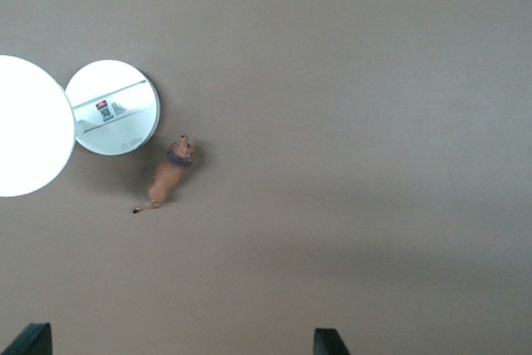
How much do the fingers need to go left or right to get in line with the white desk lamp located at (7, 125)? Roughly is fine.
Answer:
16 centimetres left, approximately.
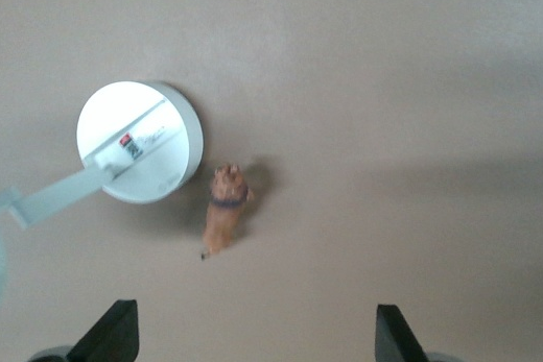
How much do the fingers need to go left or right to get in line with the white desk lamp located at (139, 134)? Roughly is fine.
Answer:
13 centimetres left, approximately.
